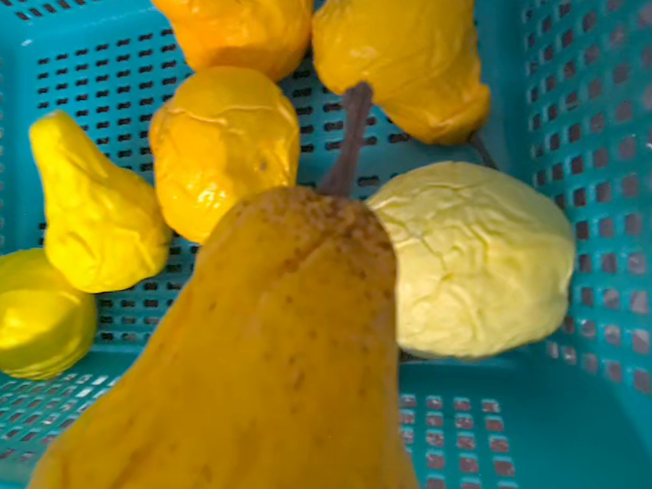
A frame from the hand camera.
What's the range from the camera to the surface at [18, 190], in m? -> The surface at [18, 190] is at a depth of 0.297 meters.
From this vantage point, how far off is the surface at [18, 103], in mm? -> The surface at [18, 103] is at a depth of 299 millimeters.
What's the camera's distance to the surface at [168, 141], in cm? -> The camera sees the surface at [168, 141] at a depth of 20.0 centimeters.
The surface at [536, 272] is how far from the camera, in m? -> The distance from the camera to the surface at [536, 272] is 0.187 meters.
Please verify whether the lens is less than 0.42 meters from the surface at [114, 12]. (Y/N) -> Y
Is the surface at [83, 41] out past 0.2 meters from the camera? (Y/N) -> Y
